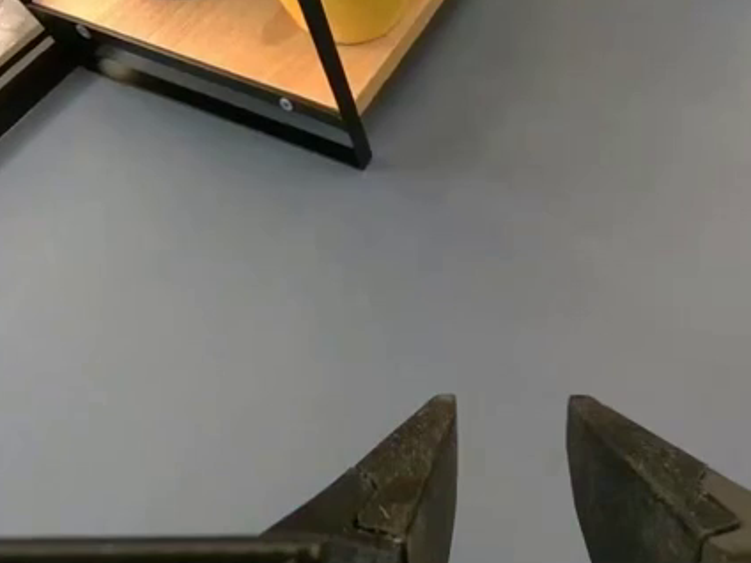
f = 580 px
<question>How much distance separates the camera from the wooden board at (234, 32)? I need it in inches.</question>
<answer>12.0</answer>
<question>Looking at the wrist camera feed, what's the up/down separation between the wooden board and the gripper's pointing line? I need it in inches. Use signs: + is down.</question>
<answer>-3.8</answer>
<question>The wooden board — left of the gripper or not?</question>
<answer>Yes</answer>
